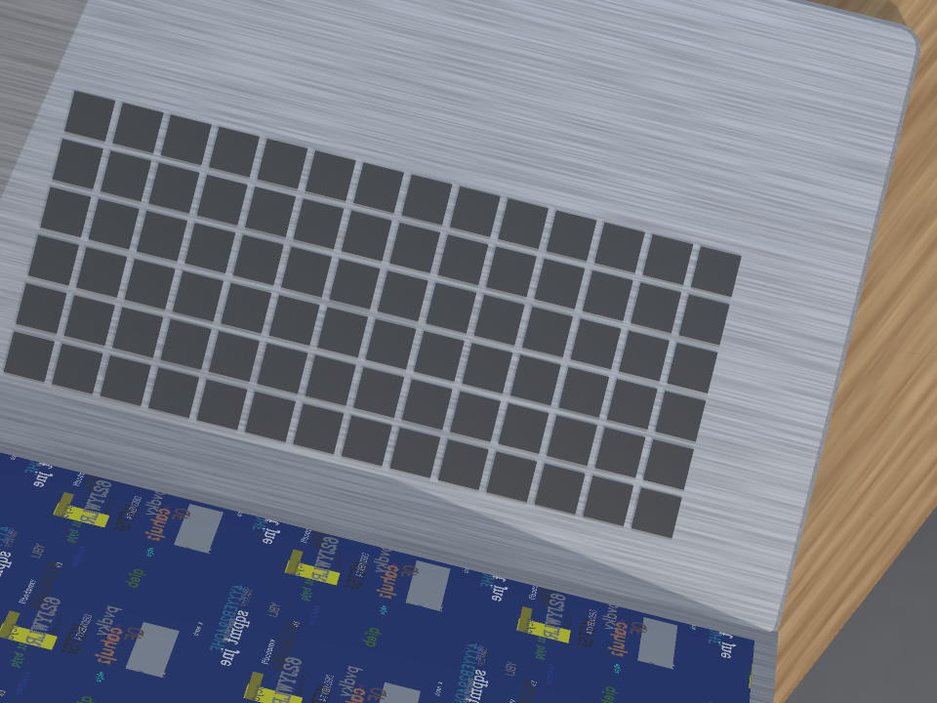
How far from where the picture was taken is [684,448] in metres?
1.340

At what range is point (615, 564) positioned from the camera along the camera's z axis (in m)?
1.340

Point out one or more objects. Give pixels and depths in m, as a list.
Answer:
- laptop (424,341): 1.341 m

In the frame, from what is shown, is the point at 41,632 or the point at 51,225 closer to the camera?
the point at 41,632

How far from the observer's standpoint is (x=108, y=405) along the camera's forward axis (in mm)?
1341

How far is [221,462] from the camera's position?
134.1cm

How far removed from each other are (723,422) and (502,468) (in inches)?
3.40

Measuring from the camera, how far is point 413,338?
1.341 m

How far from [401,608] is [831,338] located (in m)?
0.197

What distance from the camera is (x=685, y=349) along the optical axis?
134.1cm

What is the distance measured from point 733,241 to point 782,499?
0.329ft

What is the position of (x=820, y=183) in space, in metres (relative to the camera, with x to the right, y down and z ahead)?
(0.135, -0.064, 1.344)

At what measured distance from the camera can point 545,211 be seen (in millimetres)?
1343

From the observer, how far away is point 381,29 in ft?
4.415

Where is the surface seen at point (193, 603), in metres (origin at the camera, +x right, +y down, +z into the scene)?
(-0.099, 0.091, 1.268)

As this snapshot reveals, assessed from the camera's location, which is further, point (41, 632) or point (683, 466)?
point (683, 466)

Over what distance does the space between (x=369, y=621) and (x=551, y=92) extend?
218 mm

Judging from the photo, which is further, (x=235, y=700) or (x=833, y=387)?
(x=833, y=387)
